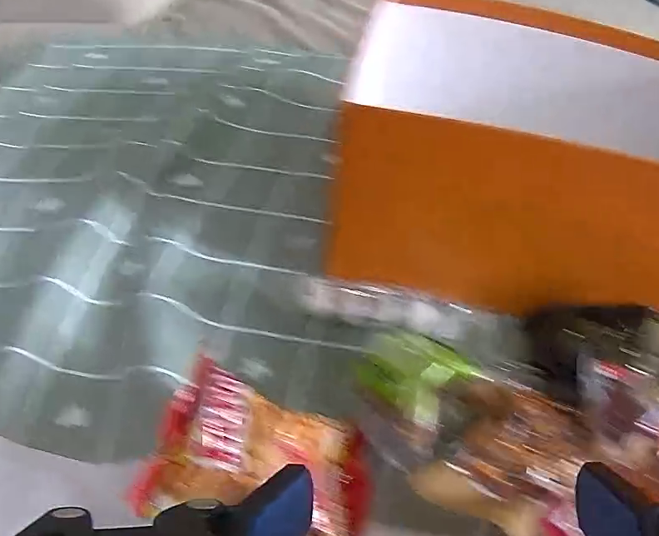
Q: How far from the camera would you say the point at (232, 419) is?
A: 0.230m.
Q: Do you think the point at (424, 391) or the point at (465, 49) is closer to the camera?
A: The point at (424, 391).
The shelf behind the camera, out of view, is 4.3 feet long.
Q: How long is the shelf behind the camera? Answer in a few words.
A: 4.3 feet
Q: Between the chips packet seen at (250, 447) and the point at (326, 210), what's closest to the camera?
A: The chips packet seen at (250, 447).
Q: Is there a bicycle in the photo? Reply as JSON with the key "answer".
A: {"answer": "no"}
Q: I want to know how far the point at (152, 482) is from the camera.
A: 0.212m.
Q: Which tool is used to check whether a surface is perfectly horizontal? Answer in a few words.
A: A spirit level
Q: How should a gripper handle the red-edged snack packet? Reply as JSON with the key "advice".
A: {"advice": "Grip it gently by a sealed edge so the contents aren't crushed and the wrapper doesn't tear."}
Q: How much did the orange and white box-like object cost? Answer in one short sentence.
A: The photo can't show what it cost.
